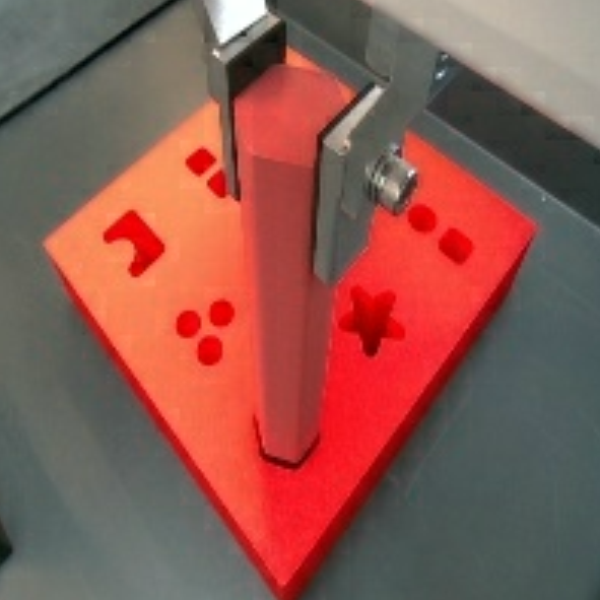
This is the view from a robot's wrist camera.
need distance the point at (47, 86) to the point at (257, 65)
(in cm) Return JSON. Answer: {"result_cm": 41.7}
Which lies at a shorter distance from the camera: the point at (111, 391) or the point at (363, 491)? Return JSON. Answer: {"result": "point at (363, 491)"}
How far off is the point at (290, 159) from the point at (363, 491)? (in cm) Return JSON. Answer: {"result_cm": 17.9}
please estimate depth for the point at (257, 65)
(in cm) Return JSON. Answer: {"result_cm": 13.0}
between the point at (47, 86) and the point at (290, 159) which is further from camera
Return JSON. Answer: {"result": "point at (47, 86)"}
